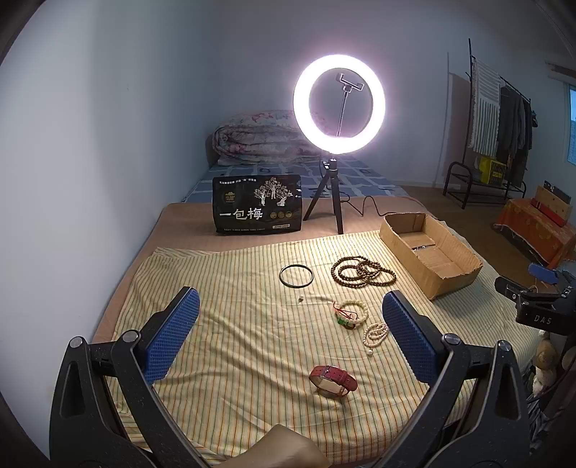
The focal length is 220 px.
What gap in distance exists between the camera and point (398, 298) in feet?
0.311

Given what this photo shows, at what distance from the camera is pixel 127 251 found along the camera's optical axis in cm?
45.8

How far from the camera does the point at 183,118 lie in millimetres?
819

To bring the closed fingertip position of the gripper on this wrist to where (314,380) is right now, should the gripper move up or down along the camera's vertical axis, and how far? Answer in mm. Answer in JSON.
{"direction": "down", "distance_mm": 168}

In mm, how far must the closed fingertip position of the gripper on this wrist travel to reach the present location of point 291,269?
350

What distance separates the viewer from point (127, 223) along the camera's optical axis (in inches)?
18.41

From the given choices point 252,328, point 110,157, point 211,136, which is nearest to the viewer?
point 252,328

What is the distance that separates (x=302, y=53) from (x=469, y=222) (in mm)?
1901

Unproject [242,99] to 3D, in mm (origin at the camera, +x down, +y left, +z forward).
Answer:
(-1000, 359, 1507)

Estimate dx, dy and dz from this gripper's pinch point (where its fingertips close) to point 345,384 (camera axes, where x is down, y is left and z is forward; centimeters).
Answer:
(15.5, -6.8, 8.3)

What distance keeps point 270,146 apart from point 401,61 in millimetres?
1533

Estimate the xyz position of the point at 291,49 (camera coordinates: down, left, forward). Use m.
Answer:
(-1.402, -0.021, 1.327)

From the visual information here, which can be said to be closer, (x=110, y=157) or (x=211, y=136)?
(x=110, y=157)

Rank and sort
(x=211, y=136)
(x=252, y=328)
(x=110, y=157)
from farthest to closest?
1. (x=211, y=136)
2. (x=110, y=157)
3. (x=252, y=328)

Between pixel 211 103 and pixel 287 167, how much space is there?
694 millimetres

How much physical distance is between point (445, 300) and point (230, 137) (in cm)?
128.8

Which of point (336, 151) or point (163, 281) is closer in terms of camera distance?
point (163, 281)

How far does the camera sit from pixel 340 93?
1.574 m

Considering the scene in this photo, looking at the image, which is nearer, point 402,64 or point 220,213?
point 220,213

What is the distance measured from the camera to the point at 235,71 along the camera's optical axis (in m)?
1.379

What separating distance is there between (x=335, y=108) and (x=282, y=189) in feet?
4.707

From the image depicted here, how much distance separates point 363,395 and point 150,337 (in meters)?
0.298

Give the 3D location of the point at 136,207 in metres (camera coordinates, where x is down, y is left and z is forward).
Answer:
(-0.057, 0.424, 0.514)

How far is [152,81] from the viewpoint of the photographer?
1.612 ft

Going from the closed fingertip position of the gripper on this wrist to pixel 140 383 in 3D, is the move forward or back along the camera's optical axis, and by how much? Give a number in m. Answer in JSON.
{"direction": "back", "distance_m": 0.089}

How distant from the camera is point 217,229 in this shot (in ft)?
1.937

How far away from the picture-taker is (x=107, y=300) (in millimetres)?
343
